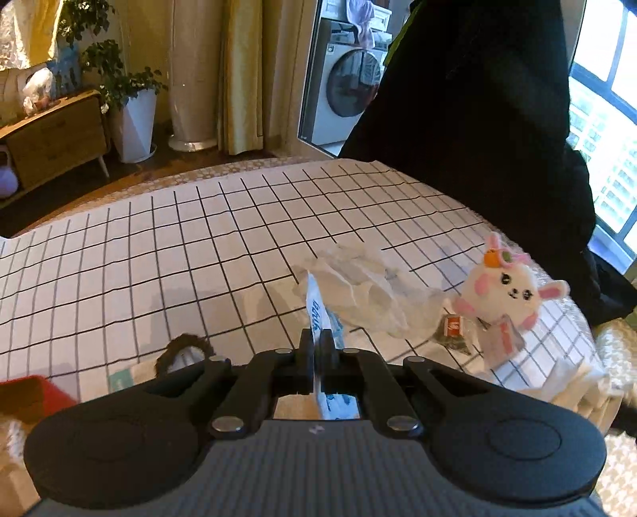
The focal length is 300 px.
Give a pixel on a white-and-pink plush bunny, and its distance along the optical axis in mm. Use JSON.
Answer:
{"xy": [506, 290], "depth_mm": 286}

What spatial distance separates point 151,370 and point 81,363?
10.1 cm

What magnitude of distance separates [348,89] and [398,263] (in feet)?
5.428

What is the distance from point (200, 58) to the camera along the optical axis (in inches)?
45.06

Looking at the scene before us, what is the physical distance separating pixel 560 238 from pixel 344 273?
587mm

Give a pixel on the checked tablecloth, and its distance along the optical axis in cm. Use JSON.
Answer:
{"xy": [159, 255], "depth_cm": 34.5}

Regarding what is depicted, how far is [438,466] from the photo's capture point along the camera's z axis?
41mm

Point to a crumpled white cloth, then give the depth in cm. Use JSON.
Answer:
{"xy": [358, 282], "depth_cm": 28.3}

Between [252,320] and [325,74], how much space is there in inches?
63.10

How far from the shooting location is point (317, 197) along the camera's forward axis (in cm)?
47.4

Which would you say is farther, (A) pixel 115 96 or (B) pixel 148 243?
(A) pixel 115 96

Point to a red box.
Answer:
(36, 394)

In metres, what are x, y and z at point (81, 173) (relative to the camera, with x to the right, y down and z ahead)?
(-1.296, -0.507, 1.203)

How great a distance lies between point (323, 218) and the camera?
1.435 feet

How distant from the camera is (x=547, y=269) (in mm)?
522

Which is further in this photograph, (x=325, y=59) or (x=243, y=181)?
(x=325, y=59)

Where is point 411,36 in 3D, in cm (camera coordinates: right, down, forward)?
(21.6, -52.3, 50.6)

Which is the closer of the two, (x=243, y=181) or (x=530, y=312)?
(x=530, y=312)

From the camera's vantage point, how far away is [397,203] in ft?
1.637

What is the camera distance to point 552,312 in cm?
36.4

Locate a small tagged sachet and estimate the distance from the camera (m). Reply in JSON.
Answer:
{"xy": [452, 328], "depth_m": 0.294}

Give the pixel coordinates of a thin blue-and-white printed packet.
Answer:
(317, 310)

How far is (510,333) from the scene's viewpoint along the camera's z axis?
10.82 inches
